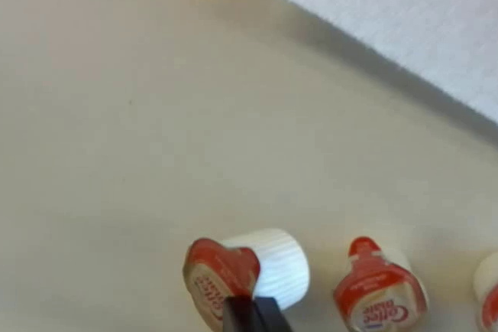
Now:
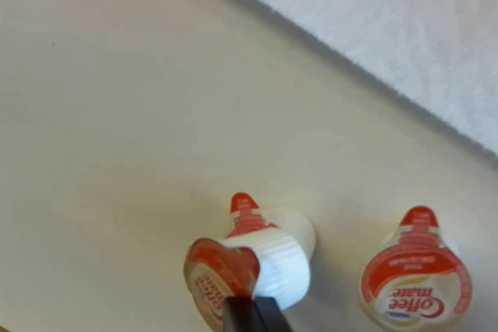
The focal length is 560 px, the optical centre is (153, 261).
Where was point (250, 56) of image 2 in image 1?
[351, 106]
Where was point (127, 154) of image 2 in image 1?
[210, 205]
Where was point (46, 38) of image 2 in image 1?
[124, 95]
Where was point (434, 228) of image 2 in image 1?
out of view
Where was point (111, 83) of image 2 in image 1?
[196, 136]
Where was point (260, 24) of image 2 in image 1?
[363, 76]
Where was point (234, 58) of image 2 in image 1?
[334, 108]
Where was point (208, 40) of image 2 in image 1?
[308, 92]
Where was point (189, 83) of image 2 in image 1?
[283, 133]
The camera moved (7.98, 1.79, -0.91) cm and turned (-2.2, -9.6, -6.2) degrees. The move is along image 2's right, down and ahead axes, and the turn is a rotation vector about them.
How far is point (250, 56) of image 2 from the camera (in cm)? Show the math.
In image 1: (351, 106)
Lens distortion: small
Without the rotation = (351, 106) rotated by (2.2, 9.6, 6.2) degrees = (486, 99)
Disparity in x = 486 - 250 = 236 px
Pixels from centre = 486 - 153 = 333 px
Depth = (focal length * move right - pixels from centre * move ahead) / disparity = (560 * 7.98 - 333 * (-0.91)) / 236 = (4468.8 - (-303.03)) / 236 = 4771.83 / 236 = 20.2 cm
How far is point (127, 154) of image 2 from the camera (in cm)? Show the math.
In image 1: (210, 205)
Lens distortion: small
Without the rotation = (210, 205) rotated by (2.2, 9.6, 6.2) degrees = (315, 193)
Disparity in x = 315 - 127 = 188 px
Pixels from centre = 315 - 153 = 162 px
Depth = (focal length * move right - pixels from centre * move ahead) / disparity = (560 * 7.98 - 162 * (-0.91)) / 188 = (4468.8 - (-147.42)) / 188 = 4616.22 / 188 = 24.6 cm
